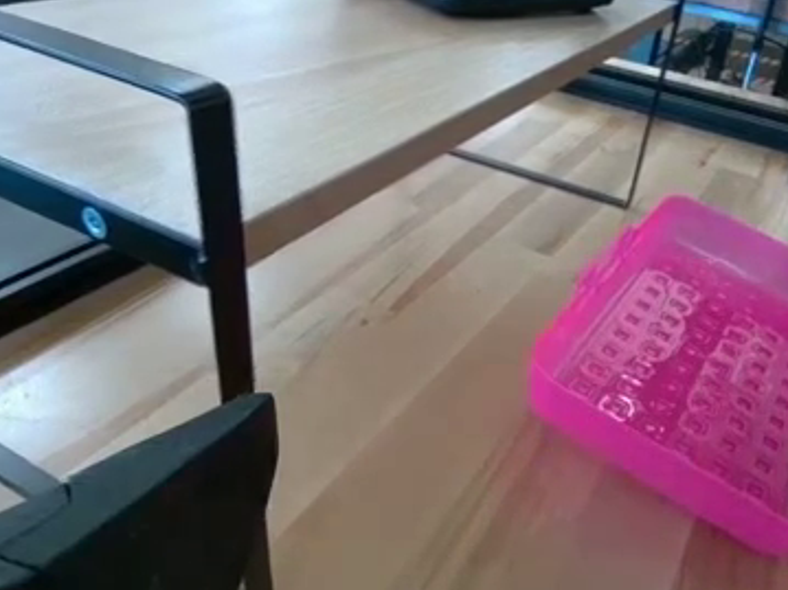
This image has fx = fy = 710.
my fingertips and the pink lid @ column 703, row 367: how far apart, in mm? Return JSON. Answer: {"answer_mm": 255}
